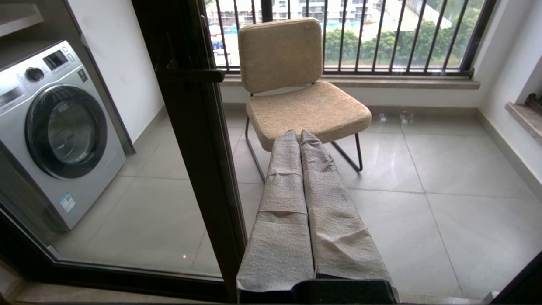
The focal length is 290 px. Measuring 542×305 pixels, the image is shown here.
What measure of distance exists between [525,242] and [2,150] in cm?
220.9

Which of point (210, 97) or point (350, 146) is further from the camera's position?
point (350, 146)

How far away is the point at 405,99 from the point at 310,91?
78.1 cm

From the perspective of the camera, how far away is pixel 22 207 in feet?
3.98

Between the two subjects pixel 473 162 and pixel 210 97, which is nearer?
pixel 210 97

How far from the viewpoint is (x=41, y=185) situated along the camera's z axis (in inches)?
44.19

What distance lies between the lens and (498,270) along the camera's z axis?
3.830ft

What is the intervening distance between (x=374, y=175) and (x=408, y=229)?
1.224 ft

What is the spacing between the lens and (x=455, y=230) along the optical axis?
1.33m

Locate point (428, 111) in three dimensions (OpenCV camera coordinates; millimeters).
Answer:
(1137, -295, 2034)

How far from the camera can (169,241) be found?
140.2 centimetres

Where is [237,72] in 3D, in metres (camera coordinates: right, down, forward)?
(-0.249, -0.592, 2.149)

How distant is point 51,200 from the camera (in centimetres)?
115.6

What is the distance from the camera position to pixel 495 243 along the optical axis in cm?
126.0

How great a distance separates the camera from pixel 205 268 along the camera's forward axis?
4.212 ft

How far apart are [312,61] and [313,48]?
74 millimetres

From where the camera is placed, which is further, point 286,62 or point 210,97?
point 286,62

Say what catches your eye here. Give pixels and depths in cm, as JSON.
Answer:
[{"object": "chair", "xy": [300, 100], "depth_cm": 164.3}]
